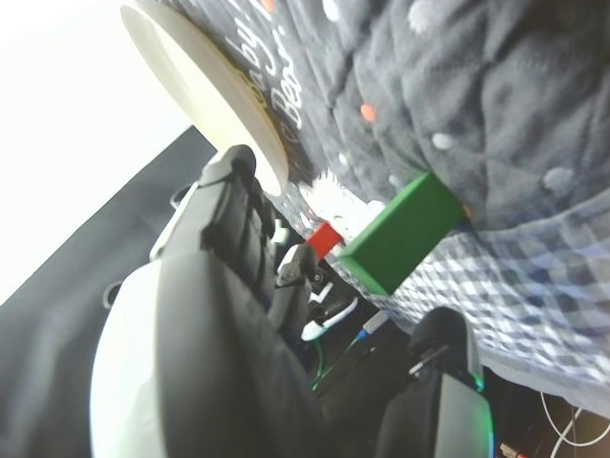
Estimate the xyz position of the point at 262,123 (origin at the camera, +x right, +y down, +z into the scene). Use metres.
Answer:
(-0.033, -0.083, 0.290)

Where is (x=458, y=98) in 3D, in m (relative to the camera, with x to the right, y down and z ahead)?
(0.057, -0.049, 0.133)

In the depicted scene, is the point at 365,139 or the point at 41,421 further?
the point at 41,421

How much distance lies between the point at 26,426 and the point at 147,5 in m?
0.919

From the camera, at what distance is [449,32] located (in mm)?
117

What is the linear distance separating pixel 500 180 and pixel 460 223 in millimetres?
56

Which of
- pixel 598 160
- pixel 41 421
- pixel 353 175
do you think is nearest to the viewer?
pixel 598 160

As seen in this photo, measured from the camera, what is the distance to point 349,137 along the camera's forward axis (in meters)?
0.223

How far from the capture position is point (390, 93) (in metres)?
0.160

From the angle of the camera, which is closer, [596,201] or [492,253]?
[596,201]

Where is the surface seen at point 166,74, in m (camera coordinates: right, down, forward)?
(-0.164, -0.182, 0.430)

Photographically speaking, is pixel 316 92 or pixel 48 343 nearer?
pixel 316 92

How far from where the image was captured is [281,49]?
0.215m

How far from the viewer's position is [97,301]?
867 millimetres

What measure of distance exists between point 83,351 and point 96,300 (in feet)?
0.409

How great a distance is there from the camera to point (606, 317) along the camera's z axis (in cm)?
15.0

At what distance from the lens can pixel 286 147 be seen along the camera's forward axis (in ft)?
1.126

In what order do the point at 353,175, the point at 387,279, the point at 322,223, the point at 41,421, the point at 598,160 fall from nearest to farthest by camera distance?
the point at 598,160, the point at 387,279, the point at 353,175, the point at 322,223, the point at 41,421

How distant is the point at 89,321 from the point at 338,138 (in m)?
0.871

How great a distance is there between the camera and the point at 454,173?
6.50 inches

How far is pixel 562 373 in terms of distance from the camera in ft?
0.751

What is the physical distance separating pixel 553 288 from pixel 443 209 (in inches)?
2.65

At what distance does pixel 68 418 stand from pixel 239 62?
0.894 meters
